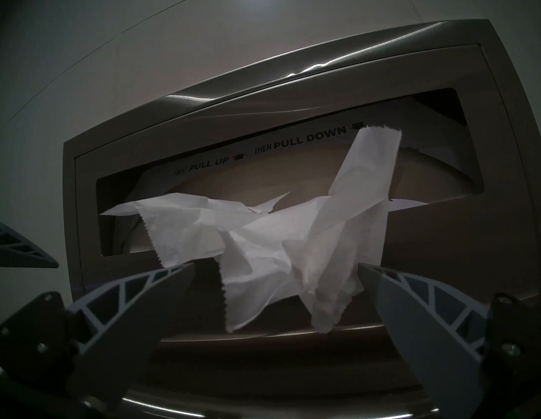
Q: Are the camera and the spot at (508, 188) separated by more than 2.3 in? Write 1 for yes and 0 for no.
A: 1
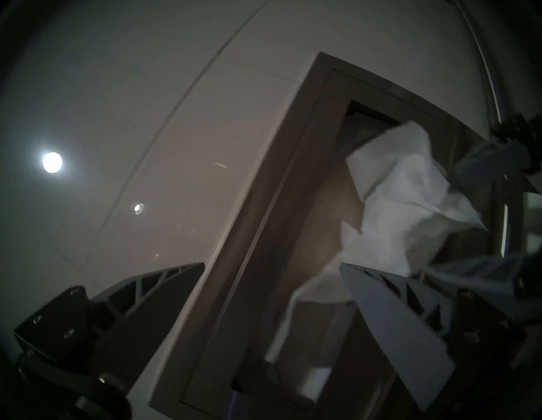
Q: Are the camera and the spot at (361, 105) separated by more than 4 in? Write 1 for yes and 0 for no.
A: 1
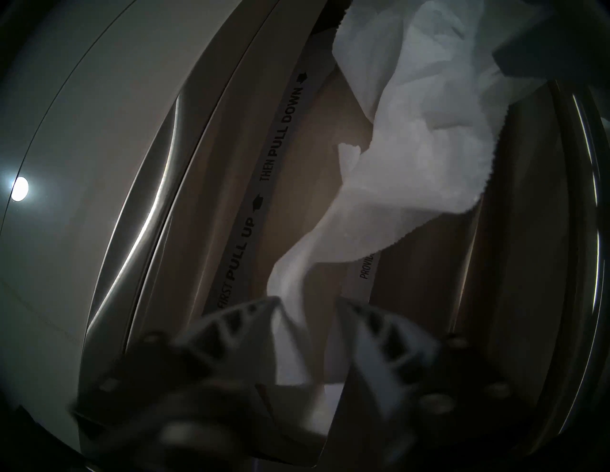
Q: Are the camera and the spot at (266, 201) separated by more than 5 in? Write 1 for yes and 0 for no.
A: 1
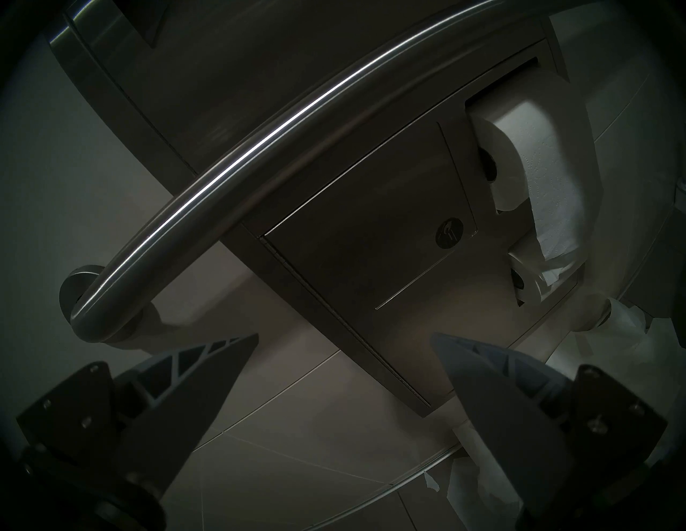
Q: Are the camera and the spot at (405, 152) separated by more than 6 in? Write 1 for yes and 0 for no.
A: 1
